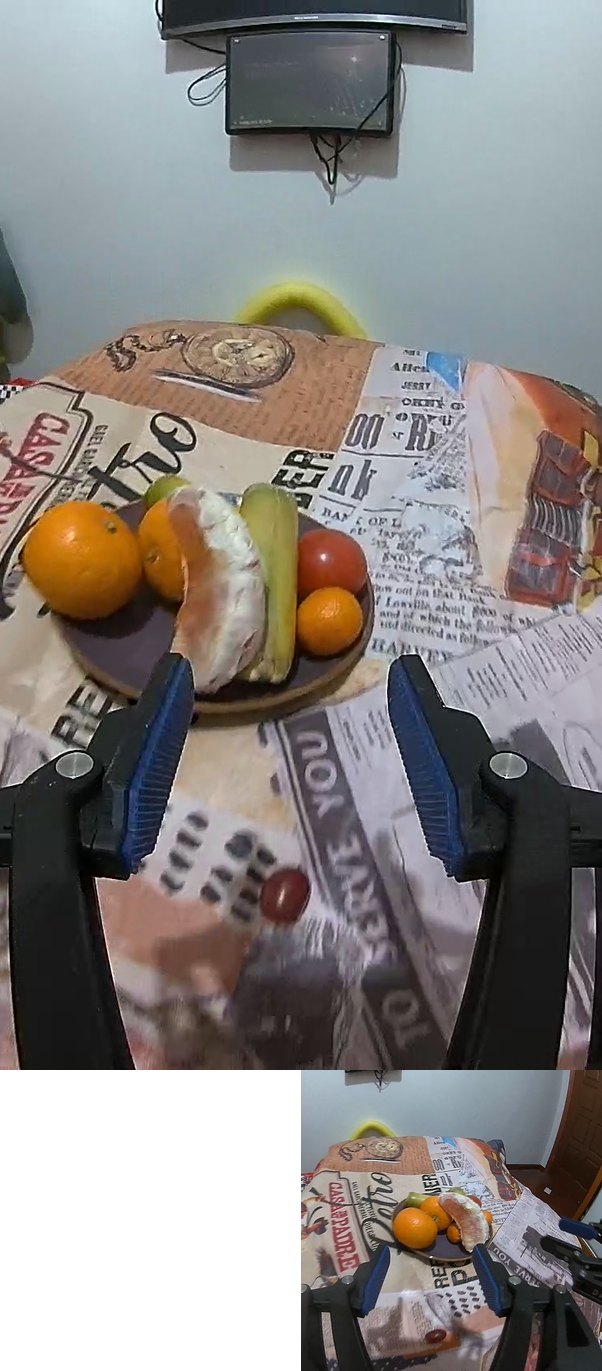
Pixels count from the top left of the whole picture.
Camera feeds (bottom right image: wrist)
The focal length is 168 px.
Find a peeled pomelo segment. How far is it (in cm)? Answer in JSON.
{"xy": [466, 1222], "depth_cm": 25.9}
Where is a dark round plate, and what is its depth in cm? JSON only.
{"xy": [445, 1253], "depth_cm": 26.3}
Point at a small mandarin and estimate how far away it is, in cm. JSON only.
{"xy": [453, 1233], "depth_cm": 27.8}
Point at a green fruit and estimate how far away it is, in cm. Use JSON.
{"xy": [415, 1199], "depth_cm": 32.0}
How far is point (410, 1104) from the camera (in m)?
1.104
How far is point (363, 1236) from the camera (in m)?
0.276
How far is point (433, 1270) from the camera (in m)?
0.250
